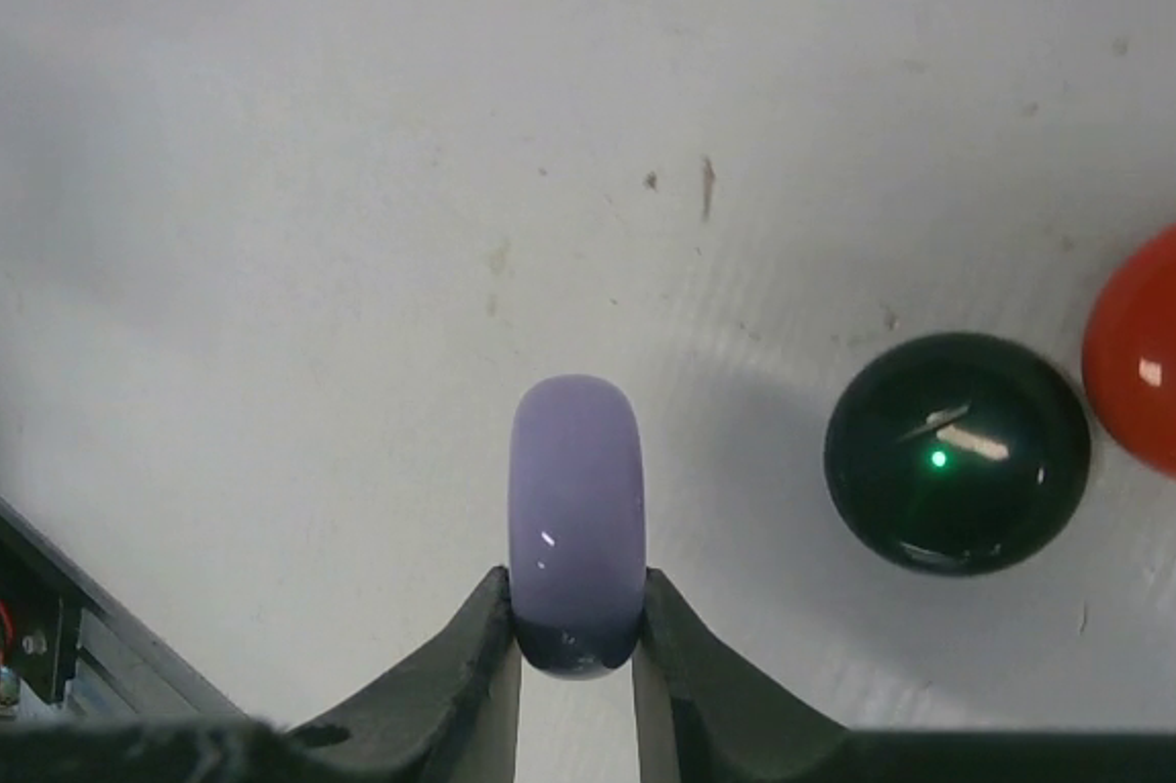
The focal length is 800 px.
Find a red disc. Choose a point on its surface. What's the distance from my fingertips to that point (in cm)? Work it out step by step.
Where the fingertips would meet: at (580, 584), depth ≈ 14.9 cm
Red disc: at (1164, 326), depth ≈ 13.2 cm
Forward = object depth - fingertip depth = 13.2 - 14.9 = -1.7 cm
Right of the fingertips ≈ 9.8 cm
Down from the fingertips ≈ -4.5 cm
Straight-line distance = √(forward² + right² + down²) = √((-1.7)² + 9.8² + (-4.5)²) = 10.9 cm
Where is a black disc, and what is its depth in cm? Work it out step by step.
Position in the image: (960, 434)
Opposite edges: (957, 334), (957, 575)
Span in pixels = 575 - 334 = 241 px
True span ≈ 4.7 cm
Depth = focal length × true span / span in pixels = 800 × 4.7 / 241 = 15.6 cm
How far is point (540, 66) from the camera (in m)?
0.220
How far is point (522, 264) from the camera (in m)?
0.229
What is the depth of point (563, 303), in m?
0.222
